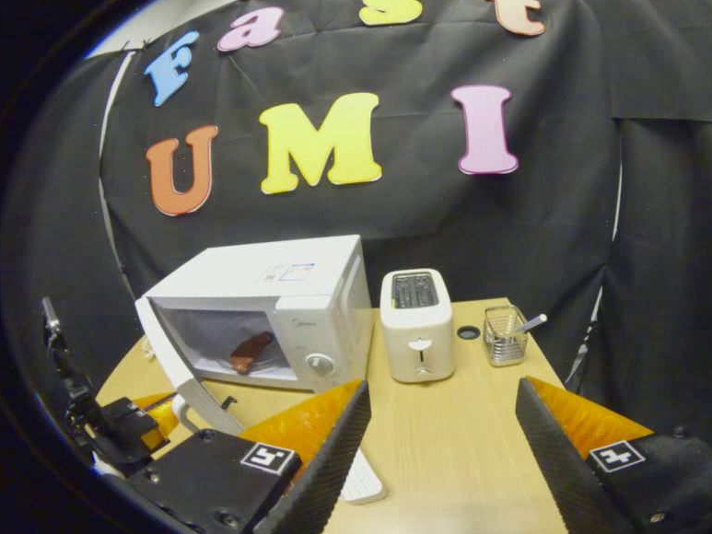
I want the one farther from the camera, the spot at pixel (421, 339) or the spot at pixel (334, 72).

spot at pixel (334, 72)

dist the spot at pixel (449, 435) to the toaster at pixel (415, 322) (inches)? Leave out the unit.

9.0

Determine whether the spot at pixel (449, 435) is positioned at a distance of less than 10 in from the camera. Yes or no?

no

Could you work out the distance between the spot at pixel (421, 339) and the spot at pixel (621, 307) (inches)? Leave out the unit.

30.7

